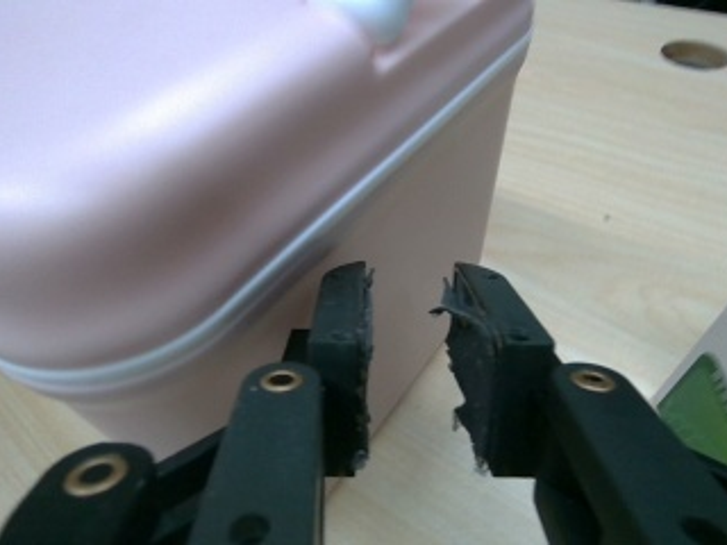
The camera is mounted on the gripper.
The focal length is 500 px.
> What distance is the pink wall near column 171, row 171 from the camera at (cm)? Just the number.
7.9
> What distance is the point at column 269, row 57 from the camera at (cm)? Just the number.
9.1
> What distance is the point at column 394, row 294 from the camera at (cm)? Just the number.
15.5
